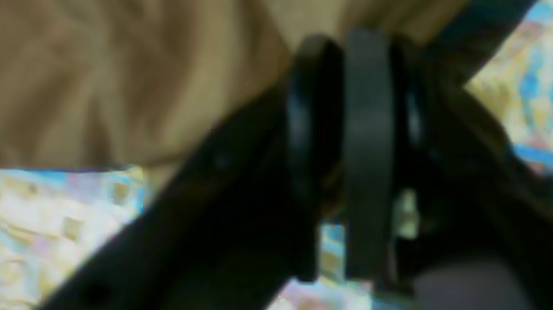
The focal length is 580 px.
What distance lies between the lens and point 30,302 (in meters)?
0.218

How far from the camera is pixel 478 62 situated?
14.2 cm

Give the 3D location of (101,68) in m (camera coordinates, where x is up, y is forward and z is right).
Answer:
(0.026, 0.174, -0.050)

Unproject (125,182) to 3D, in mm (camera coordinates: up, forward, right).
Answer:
(-8, 189, -46)

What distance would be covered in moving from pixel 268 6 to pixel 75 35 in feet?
0.204

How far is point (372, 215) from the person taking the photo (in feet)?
0.318

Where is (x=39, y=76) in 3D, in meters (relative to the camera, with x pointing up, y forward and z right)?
(0.025, 0.187, -0.071)

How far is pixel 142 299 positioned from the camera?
0.065 meters

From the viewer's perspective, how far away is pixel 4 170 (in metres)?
0.216

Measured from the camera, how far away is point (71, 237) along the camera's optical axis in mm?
209

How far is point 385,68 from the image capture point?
0.321 ft

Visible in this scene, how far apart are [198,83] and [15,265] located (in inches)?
4.17

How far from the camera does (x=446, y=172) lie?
0.266 feet

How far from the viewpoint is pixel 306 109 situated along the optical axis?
0.091 meters

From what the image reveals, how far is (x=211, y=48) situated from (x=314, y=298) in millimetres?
78
